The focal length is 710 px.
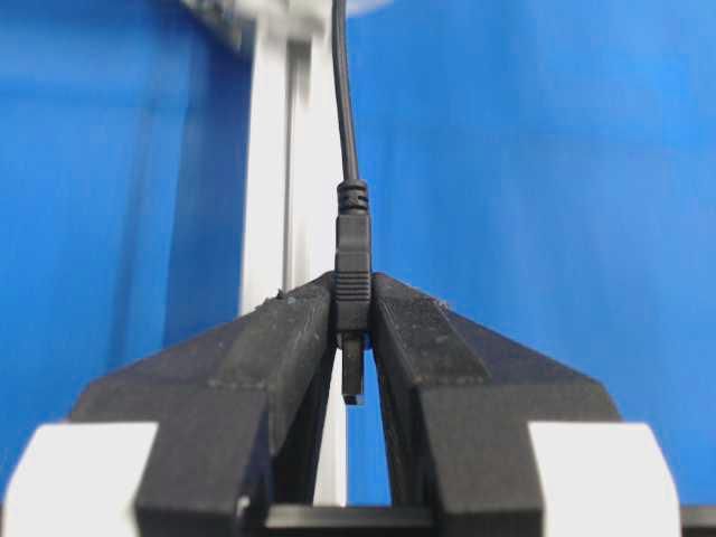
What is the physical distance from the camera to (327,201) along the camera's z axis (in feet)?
0.699

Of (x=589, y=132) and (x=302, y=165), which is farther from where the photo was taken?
(x=589, y=132)

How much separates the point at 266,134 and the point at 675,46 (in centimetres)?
19.2

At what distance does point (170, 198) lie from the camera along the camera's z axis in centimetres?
22.7

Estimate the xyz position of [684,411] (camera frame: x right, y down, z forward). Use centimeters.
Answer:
(10.6, 4.6, 22.2)

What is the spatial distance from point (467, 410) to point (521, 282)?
0.560 ft

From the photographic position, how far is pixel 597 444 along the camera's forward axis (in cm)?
6.6

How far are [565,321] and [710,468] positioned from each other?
61mm

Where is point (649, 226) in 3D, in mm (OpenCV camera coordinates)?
(109, -13, 255)

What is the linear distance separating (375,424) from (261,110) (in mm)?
101

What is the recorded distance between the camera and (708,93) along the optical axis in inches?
11.47

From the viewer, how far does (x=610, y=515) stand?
0.060 metres

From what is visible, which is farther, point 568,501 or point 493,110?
point 493,110

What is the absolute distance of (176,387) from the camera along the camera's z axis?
0.075 m

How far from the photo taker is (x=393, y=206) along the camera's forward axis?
24.2cm

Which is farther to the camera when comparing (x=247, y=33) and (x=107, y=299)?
(x=247, y=33)

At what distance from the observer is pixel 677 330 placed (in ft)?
0.776

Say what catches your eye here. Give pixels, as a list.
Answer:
- wire (344, 101)
